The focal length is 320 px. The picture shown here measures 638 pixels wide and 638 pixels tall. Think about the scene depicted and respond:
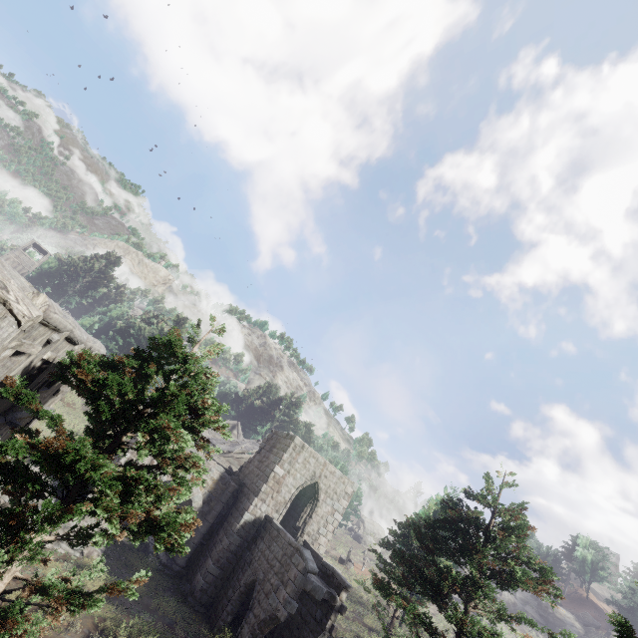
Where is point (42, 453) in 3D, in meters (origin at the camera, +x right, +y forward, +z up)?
(-5.71, 6.58, -2.77)

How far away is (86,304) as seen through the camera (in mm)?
76688

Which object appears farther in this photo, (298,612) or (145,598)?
(298,612)

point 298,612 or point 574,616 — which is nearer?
point 298,612

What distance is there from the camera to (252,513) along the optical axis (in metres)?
18.7

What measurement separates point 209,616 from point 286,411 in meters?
40.6

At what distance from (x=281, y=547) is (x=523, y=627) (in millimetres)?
60836

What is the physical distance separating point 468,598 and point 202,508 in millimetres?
15108

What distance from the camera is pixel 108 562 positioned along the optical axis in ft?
53.1

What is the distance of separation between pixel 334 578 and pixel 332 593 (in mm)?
1198

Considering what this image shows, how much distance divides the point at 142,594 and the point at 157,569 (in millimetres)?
2188

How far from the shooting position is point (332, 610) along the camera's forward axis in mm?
15133

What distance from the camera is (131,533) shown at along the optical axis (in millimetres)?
8984

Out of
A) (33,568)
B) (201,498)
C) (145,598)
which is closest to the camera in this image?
(33,568)

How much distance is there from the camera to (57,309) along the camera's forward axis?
22.7 feet

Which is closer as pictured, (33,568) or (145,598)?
(33,568)

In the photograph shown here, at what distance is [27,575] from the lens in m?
12.7

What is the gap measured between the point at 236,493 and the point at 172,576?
16.6 feet

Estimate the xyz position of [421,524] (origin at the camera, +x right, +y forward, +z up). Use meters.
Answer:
(6.77, 21.14, -13.64)

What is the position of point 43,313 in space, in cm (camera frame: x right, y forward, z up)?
(-548, 635, 11)

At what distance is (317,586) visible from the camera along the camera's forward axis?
14.3 meters

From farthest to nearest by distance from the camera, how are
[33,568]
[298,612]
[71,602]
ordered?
[298,612] → [33,568] → [71,602]

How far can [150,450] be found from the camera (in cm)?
835
